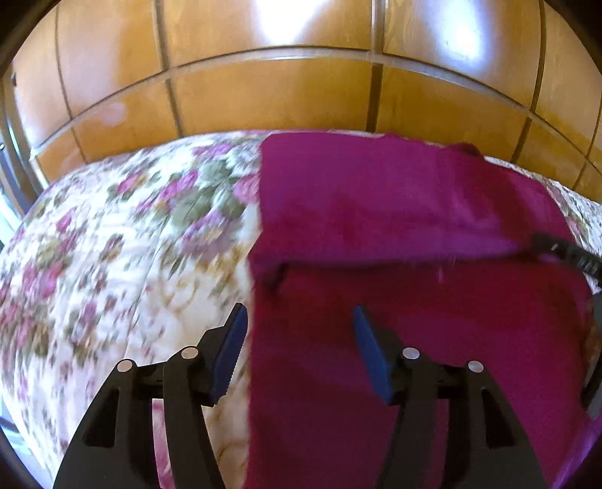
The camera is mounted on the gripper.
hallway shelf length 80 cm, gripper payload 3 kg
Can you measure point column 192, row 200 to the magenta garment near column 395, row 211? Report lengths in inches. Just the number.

8.0

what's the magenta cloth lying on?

It's lying on a bed with a flower-patterned cover.

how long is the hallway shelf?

80 cm

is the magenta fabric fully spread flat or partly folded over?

Partly folded over

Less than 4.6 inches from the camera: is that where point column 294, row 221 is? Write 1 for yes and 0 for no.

0

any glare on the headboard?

Yes, there are bright reflections on its shiny panels near the top of the frame.

